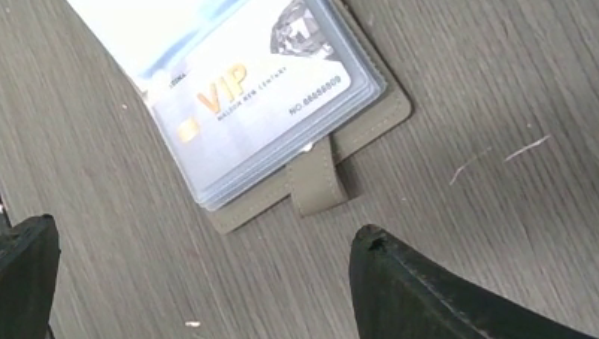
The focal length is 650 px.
depth of the card holder located at column 230, row 33 (inches): 10
distance the card holder located at column 230, row 33 to point column 265, row 291 (inches): 5
point column 171, row 332 to point column 332, row 66 dist (inches): 6
3D dist point column 420, row 26 to point column 504, row 220 (inches): 3
farther one between point column 504, row 220 and point column 265, row 291: point column 265, row 291
